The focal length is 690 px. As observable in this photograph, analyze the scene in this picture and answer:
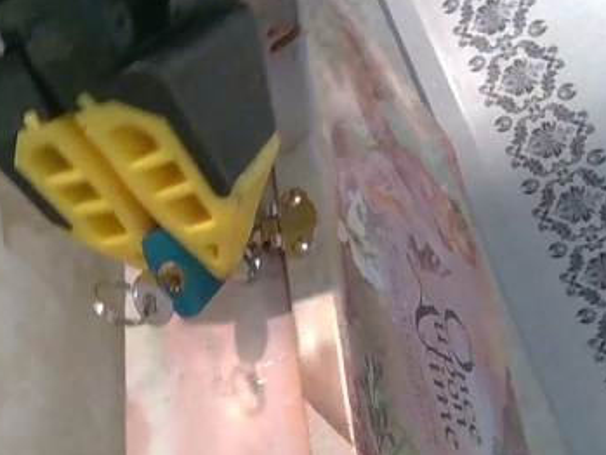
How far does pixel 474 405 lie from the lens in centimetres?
27.7

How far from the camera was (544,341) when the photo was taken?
619mm

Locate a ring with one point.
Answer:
(127, 292)

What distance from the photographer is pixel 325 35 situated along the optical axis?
257mm

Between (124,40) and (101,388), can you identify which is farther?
(101,388)

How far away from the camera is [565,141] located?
0.604m

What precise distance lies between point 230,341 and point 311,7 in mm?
125

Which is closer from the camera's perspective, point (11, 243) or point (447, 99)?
point (11, 243)

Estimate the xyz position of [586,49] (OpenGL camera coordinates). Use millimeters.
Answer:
(228, 143, -592)

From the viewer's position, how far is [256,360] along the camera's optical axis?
0.197 meters

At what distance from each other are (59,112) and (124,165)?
0.018 meters

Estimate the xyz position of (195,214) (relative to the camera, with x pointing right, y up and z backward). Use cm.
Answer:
(-2.7, 0.3, -16.9)

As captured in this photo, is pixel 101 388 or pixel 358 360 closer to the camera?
pixel 358 360

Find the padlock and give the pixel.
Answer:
(177, 280)

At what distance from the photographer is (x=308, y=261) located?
0.658 feet

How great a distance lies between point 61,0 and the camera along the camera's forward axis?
0.128 meters

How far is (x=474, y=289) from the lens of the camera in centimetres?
33.8

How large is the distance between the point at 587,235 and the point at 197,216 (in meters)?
0.502

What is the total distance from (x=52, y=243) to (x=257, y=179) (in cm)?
12.9
